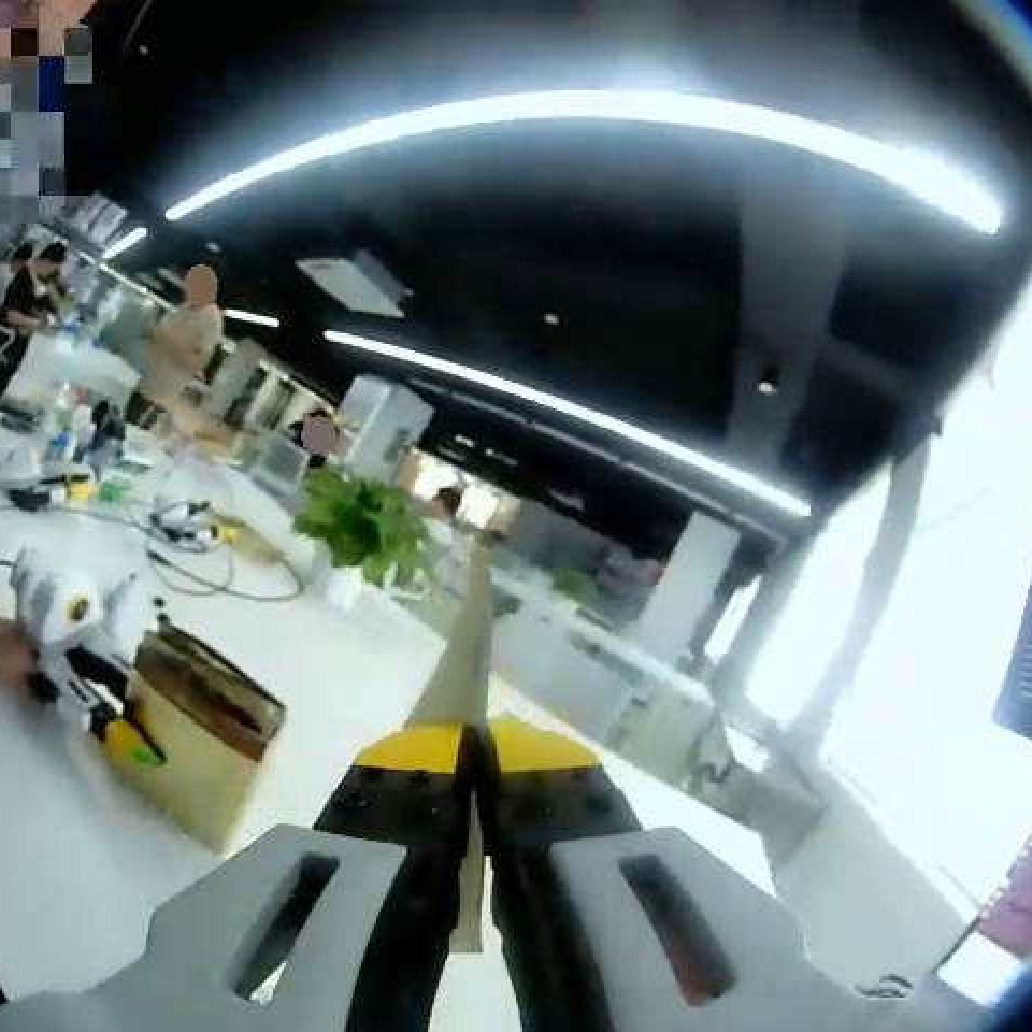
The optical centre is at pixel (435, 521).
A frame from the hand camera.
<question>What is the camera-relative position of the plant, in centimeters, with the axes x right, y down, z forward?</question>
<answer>-24.5, 2.0, 99.1</answer>
